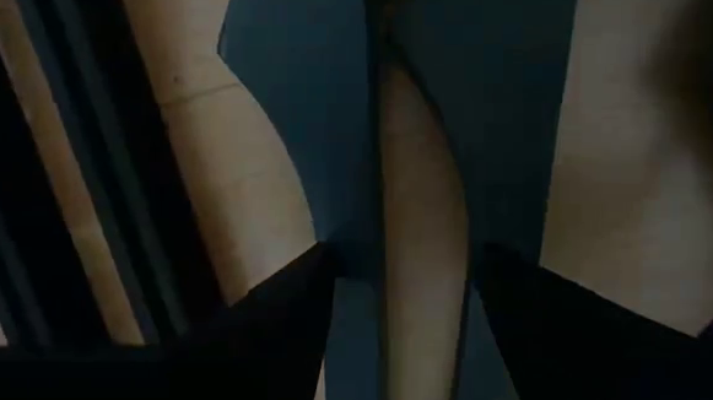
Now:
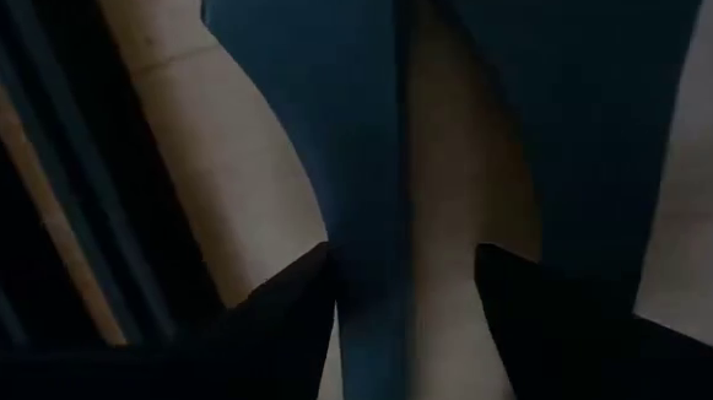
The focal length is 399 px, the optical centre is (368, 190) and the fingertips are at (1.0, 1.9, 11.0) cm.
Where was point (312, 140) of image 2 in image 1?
[307, 161]
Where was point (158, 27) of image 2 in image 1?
[184, 70]
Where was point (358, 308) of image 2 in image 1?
[343, 298]
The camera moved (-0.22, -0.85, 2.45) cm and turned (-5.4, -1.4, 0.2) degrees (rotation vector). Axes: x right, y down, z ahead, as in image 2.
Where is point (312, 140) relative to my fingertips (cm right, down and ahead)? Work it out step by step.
In image 1: (307, 161)
Lens distortion: small
With the camera's turn undone = (307, 161) rotated by (5.4, 1.4, -0.2) degrees = (316, 123)
Parallax in y = 123 - 140 = -17 px
Pixels from centre = 123 - 190 = -67 px
Depth = (focal length * move down - pixels from centre * move ahead) / parallax = (399 * (-0.85) - (-67) * 2.45) / (-17) = (-339.15 - (-164.15)) / (-17) = -175 / (-17) = 10.3 cm
Right of the camera = (x - centre x) * depth / focal length = (312 - 368) * 10.3 / 399 = -1.4 cm
Down from the camera = (y - centre y) * depth / focal length = (140 - 190) * 10.3 / 399 = -1.3 cm
From the fingertips = (right, down, depth) - fingertips = (-1.4, -1.3, 10.3) - (1.0, 1.9, 11.0) = (-2.4, -3.2, -0.7) cm
Between the fingers? no
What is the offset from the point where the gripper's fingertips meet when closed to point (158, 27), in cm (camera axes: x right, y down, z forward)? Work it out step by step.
In image 1: (184, 70)
Lens distortion: small
With the camera's turn undone = (184, 70) rotated by (5.4, 1.4, -0.2) degrees = (189, 30)
Parallax in x = 189 - 158 = 31 px
Pixels from centre = 189 - 368 = -179 px
Depth = (focal length * move right - pixels from centre * move ahead) / parallax = (399 * (-0.22) - (-179) * 2.45) / 31 = (-87.78 - (-438.55)) / 31 = 350.77 / 31 = 11.3 cm
Right of the camera = (x - centre x) * depth / focal length = (158 - 368) * 11.3 / 399 = -5.9 cm
Down from the camera = (y - centre y) * depth / focal length = (27 - 190) * 11.3 / 399 = -4.6 cm
From the fingertips = (right, down, depth) - fingertips = (-5.9, -4.6, 11.3) - (1.0, 1.9, 11.0) = (-6.9, -6.5, 0.3) cm
Between the fingers? no
